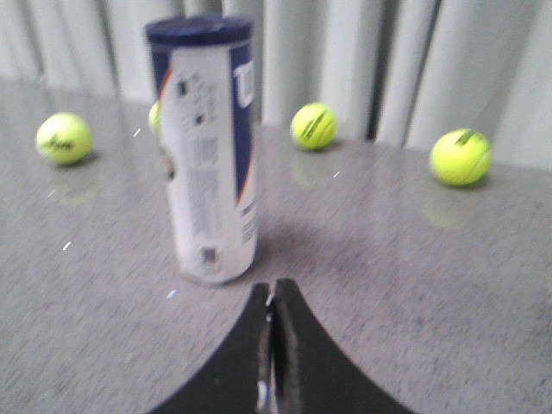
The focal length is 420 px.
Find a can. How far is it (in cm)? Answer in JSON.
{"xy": [200, 52], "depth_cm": 26.8}
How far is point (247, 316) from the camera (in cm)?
9.2
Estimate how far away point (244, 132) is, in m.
0.322
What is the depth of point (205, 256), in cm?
35.9
